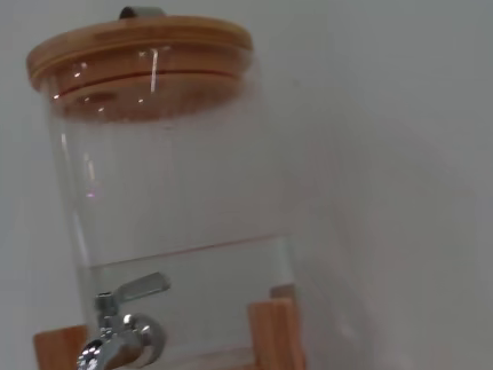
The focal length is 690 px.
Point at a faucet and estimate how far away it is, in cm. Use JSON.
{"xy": [130, 340], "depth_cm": 41.1}
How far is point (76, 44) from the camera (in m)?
0.412
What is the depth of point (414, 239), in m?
0.564
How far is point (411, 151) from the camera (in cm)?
55.4
